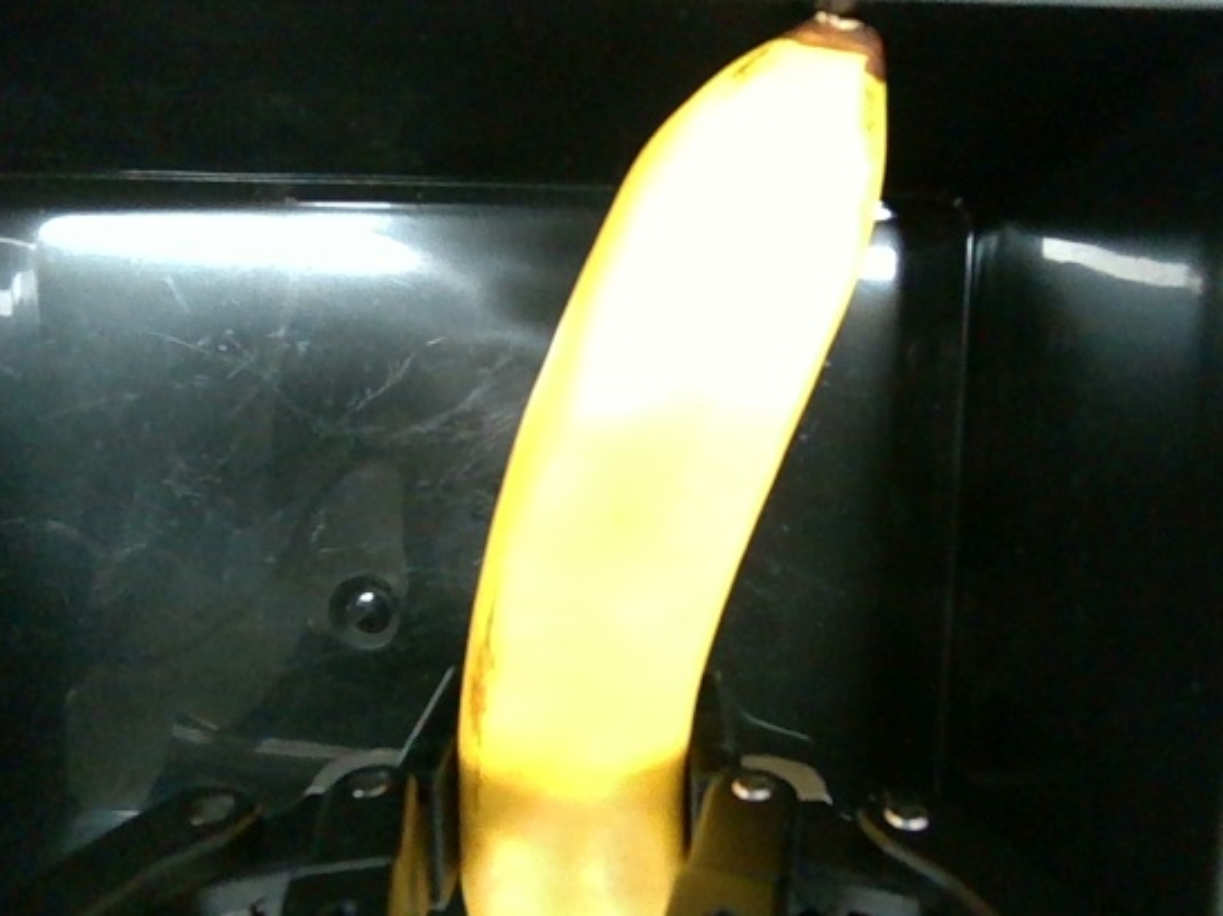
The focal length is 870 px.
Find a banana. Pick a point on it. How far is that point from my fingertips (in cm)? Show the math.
Where the fingertips would meet: at (583, 754), depth ≈ 16.4 cm
Banana: at (654, 483), depth ≈ 11.2 cm
Ahead = object depth − fingertip depth = 11.2 − 16.4 = -5.2 cm
Right of the fingertips ≈ 1.2 cm
Down from the fingertips ≈ -5.5 cm
Straight-line distance = √(ahead² + right² + down²) = √((-5.2)² + 1.2² + (-5.5)²) = 7.7 cm
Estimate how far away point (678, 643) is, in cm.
11.6
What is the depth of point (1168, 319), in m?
0.144
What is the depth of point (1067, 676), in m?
0.171
